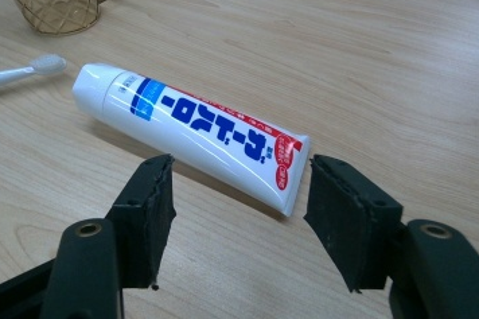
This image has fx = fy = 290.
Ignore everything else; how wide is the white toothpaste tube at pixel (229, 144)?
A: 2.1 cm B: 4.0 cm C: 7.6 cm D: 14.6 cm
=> B
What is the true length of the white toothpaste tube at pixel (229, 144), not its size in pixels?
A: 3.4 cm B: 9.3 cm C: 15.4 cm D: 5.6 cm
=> C
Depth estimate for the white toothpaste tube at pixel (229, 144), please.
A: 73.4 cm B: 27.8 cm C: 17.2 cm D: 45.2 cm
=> C
